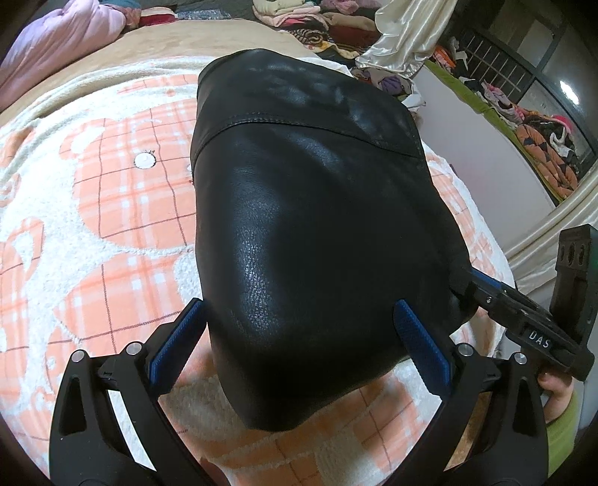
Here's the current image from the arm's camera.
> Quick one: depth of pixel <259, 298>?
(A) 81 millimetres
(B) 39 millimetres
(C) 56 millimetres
A
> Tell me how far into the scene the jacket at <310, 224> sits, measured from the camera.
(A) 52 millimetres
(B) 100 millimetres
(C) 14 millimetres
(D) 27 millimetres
B
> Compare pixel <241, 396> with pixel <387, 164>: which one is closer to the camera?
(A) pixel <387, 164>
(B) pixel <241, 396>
B
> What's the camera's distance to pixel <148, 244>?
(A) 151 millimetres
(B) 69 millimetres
A
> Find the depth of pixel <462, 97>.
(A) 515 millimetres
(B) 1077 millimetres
B
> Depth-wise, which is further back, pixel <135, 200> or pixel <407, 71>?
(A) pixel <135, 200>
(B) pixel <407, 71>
B
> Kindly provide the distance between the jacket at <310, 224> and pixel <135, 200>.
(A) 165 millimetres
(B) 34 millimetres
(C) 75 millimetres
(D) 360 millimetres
A
